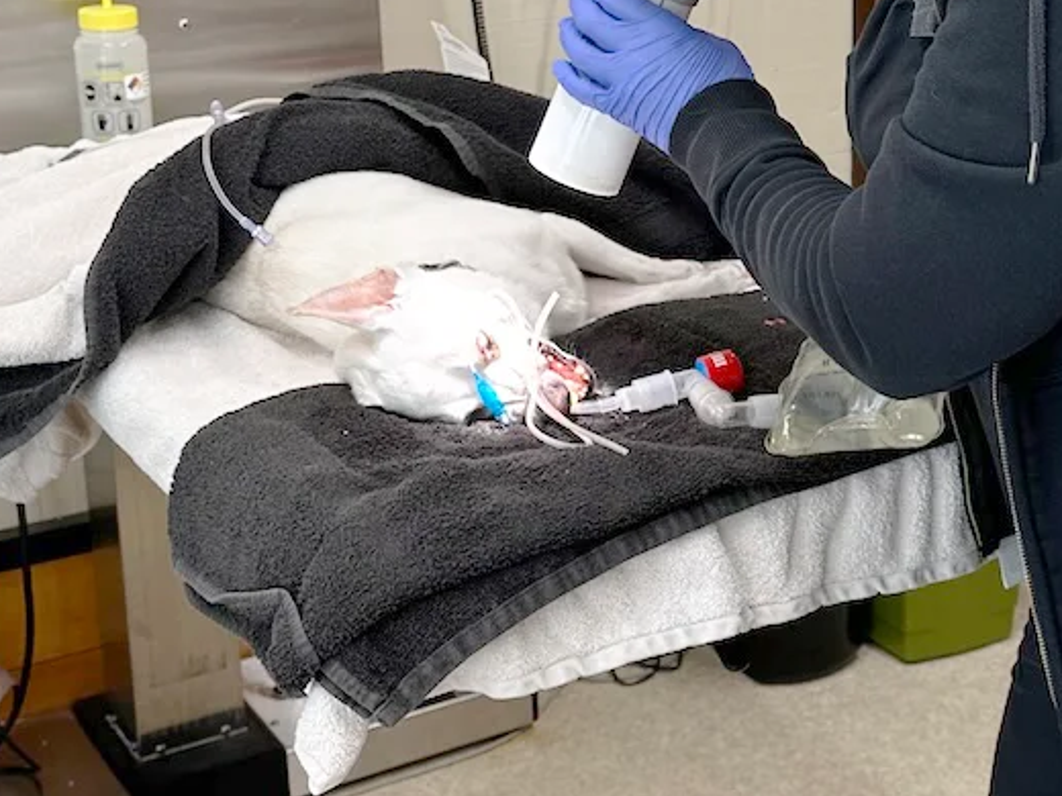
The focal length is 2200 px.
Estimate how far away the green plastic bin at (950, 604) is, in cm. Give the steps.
Opposite edges: (868, 641), (1016, 590)
Real size ~ 21.5 cm
Apparent size = sqrt((1016 - 868)**2 + (641 - 590)**2) = 157 px
Depth = focal length * real size / apparent size = 2200 * 21.5 / 157 = 301.3 cm
